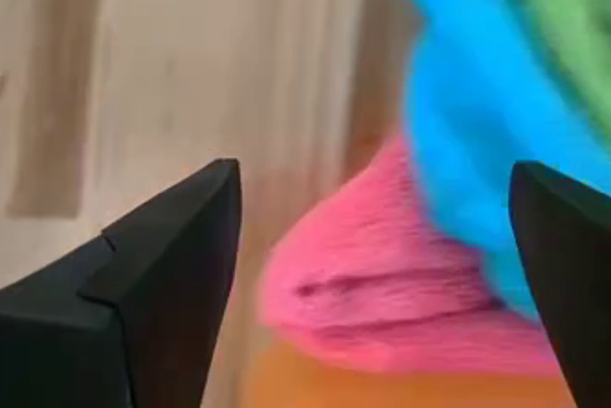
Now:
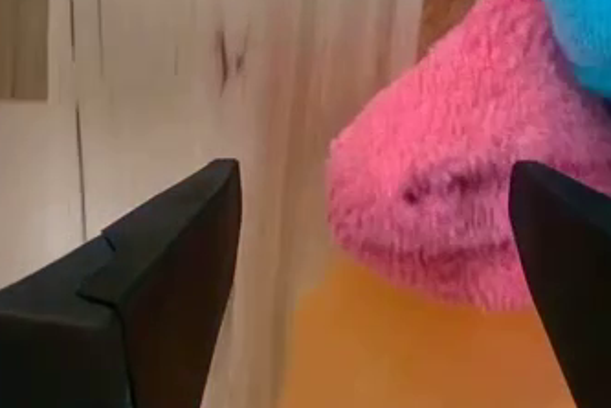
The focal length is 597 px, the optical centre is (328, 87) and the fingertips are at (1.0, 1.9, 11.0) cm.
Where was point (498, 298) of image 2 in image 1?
[375, 363]
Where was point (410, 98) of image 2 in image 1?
[321, 223]
